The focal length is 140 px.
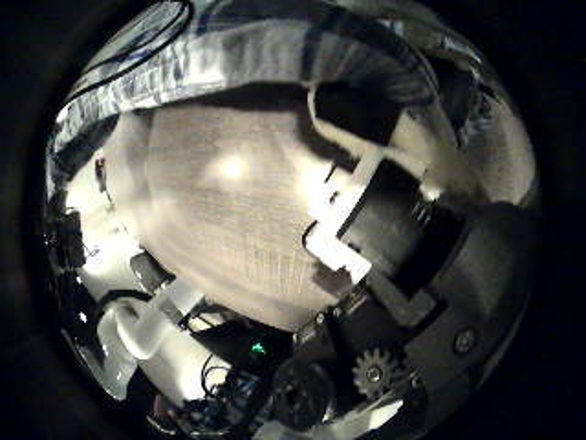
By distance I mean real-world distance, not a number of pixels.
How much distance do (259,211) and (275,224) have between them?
1.4 cm

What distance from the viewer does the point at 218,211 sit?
0.105 meters

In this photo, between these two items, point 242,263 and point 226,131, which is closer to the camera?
point 226,131

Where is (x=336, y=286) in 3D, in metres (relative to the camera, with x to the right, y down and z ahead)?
(0.036, 0.054, 0.096)

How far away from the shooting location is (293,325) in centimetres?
14.1

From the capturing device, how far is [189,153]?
0.093 meters

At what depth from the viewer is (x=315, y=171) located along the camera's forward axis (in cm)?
7.0

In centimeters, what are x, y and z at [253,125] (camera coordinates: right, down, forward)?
(-2.0, -5.3, 7.0)

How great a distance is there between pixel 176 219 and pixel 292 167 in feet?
0.497

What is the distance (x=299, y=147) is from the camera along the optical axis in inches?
2.68

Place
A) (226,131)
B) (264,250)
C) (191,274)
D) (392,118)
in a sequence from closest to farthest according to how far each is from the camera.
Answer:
1. (392,118)
2. (226,131)
3. (264,250)
4. (191,274)

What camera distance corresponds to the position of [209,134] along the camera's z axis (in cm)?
8.1

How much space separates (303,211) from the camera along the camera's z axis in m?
0.081

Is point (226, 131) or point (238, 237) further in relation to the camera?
point (238, 237)

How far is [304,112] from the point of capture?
0.060m

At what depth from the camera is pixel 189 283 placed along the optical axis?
20.9 cm

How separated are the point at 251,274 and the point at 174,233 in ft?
0.412

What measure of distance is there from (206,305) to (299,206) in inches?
21.56

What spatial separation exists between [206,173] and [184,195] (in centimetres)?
4.5

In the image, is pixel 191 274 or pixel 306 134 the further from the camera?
pixel 191 274

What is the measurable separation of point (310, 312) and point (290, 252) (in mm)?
76

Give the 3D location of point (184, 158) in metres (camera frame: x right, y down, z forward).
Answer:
(-0.092, -0.051, 0.098)

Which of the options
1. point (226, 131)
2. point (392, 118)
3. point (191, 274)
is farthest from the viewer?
point (191, 274)
